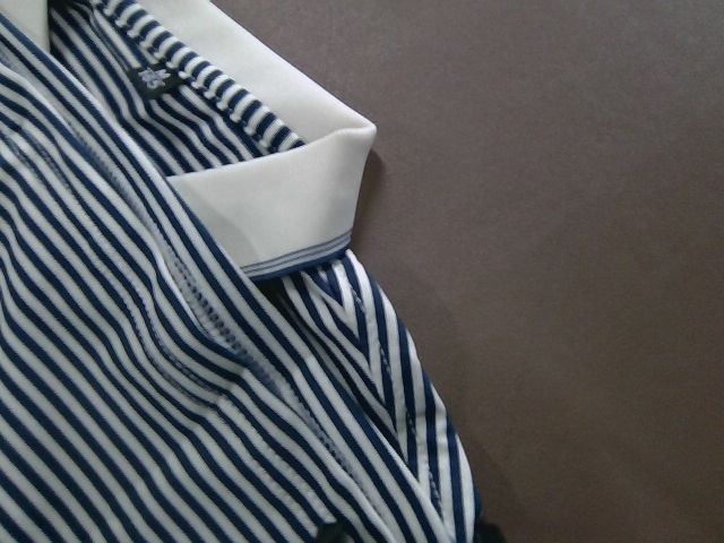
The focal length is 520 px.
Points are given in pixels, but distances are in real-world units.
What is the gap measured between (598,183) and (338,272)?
0.091 meters

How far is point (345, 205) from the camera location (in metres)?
0.167

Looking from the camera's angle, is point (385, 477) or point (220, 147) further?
point (220, 147)

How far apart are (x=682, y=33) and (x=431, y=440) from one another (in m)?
0.164

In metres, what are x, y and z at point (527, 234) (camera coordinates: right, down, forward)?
(0.054, -0.012, 0.171)

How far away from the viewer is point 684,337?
0.525ft

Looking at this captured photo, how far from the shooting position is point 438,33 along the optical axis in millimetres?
191

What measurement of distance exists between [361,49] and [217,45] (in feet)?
0.168

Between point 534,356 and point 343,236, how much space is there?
0.070m

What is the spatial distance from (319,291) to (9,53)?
0.454 feet

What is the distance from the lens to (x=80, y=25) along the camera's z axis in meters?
0.190

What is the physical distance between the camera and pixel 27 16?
18.6 centimetres

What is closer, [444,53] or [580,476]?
[580,476]

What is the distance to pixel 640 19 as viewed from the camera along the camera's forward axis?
18.5cm

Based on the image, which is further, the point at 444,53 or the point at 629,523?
the point at 444,53

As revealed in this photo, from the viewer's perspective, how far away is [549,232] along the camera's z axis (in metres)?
0.171

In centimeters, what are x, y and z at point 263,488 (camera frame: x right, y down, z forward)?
(-3.0, 6.5, 15.5)

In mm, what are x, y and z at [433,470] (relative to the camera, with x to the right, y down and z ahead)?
(20, 58, 151)

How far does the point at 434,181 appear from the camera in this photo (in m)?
0.177

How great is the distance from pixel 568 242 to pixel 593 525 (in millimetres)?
85

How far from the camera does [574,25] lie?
7.35 inches
